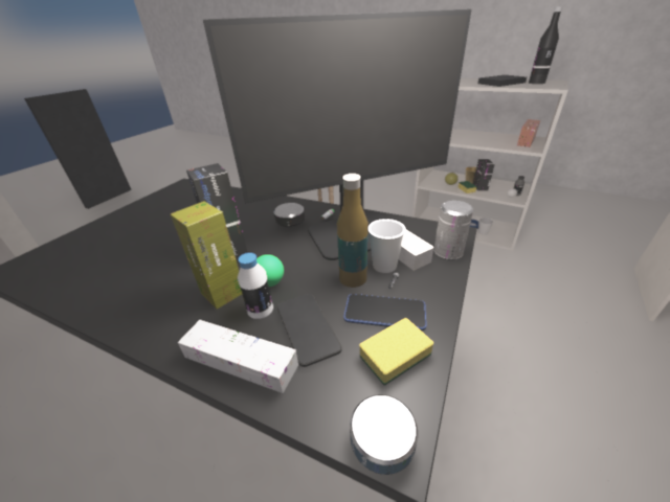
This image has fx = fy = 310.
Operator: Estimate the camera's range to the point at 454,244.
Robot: about 69.1 cm
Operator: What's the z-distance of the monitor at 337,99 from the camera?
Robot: about 62.4 cm
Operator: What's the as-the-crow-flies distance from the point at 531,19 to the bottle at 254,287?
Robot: about 274.4 cm
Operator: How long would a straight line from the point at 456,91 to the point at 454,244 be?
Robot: about 34.6 cm
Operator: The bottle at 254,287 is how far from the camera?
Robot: about 55.4 cm
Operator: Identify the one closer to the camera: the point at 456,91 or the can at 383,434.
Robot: the can at 383,434
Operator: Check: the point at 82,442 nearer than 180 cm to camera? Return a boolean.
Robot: true
